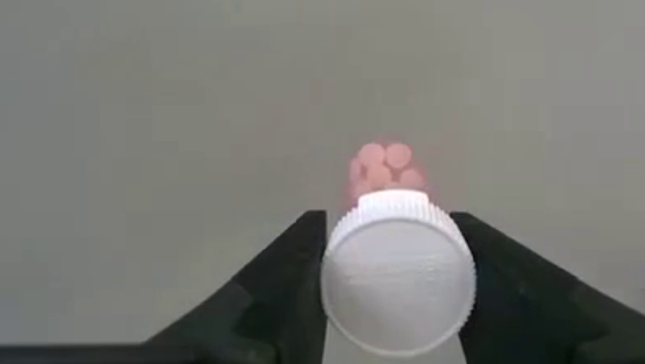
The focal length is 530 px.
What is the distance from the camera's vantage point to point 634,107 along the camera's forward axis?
0.692 ft

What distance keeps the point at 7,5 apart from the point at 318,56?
0.305 ft

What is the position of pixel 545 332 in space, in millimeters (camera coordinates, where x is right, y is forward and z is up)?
(27, 64, -18)

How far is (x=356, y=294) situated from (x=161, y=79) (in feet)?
0.363

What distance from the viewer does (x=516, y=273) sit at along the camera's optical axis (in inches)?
3.04

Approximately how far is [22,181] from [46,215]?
1.3 cm

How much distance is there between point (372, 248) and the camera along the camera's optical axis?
3.32 inches

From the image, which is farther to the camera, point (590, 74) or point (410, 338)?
point (590, 74)

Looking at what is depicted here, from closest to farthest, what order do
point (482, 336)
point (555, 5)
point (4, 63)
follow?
point (482, 336) < point (4, 63) < point (555, 5)

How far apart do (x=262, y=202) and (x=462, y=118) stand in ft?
0.260

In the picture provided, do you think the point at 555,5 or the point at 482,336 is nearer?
the point at 482,336

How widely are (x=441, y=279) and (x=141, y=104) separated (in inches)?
4.69

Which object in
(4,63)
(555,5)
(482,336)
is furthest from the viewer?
(555,5)

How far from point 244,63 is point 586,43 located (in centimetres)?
13.1

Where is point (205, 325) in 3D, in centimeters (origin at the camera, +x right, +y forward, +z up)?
(-1.4, 6.4, -1.7)

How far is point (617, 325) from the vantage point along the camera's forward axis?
6.2cm

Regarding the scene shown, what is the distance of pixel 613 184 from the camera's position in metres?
0.221

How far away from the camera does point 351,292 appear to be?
86mm

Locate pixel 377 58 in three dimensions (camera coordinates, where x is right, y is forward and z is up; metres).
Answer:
(0.019, 0.180, 0.043)

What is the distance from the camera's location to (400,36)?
0.180 meters

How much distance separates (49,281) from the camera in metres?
0.179

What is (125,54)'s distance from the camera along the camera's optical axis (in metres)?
0.162

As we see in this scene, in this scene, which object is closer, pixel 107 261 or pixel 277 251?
pixel 277 251
